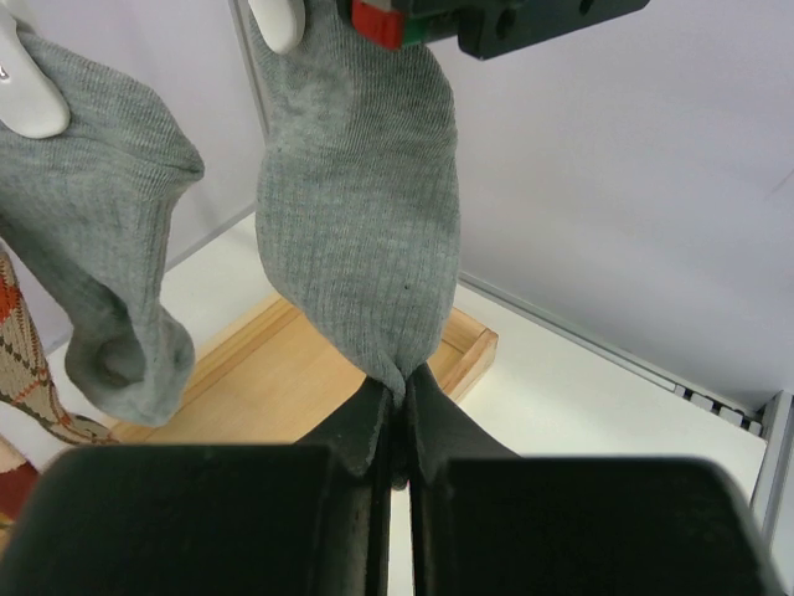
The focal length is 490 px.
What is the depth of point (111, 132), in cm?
10.2
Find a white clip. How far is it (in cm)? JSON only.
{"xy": [282, 31], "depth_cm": 9.9}
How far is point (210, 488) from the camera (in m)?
0.033
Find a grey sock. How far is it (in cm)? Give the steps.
Location: (360, 222)
Edges: (259, 201), (457, 194)
Size in pixels = √((457 - 259)² + (201 - 194)²) = 198 px
Physical size ≈ 4.8 cm
Depth = focal length · physical size / size in pixels = 490 · 4.8 / 198 = 11.9 cm
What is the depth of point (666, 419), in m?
0.499
